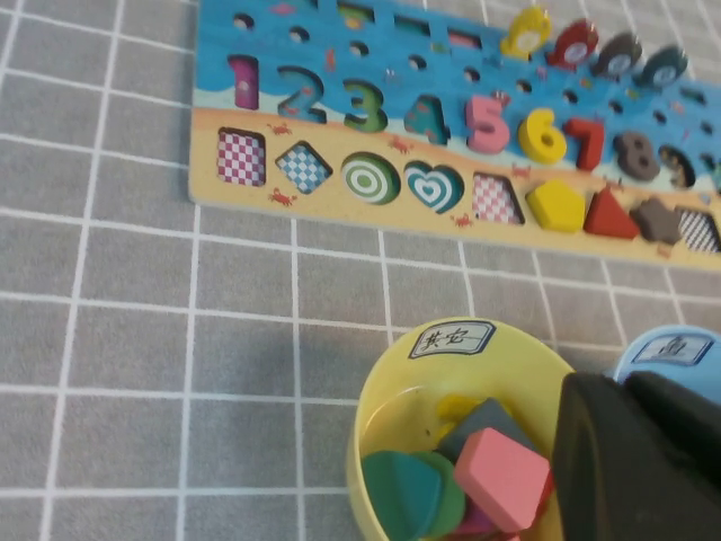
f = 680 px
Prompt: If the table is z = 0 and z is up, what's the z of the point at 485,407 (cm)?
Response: 2.1

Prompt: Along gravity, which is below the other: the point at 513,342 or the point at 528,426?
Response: point at 528,426

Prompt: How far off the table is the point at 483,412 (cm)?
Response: 2.2

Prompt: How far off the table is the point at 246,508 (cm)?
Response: 0.0

